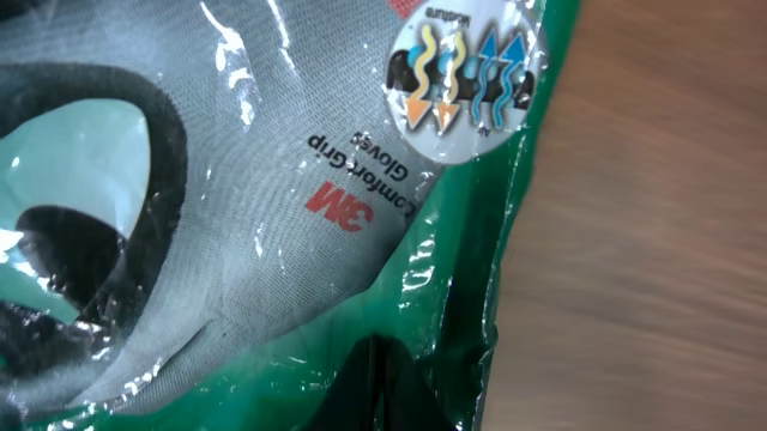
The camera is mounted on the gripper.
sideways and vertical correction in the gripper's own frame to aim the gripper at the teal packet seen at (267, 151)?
left: 2.5 centimeters, up: 4.8 centimeters

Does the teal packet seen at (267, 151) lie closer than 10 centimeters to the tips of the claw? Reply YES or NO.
YES

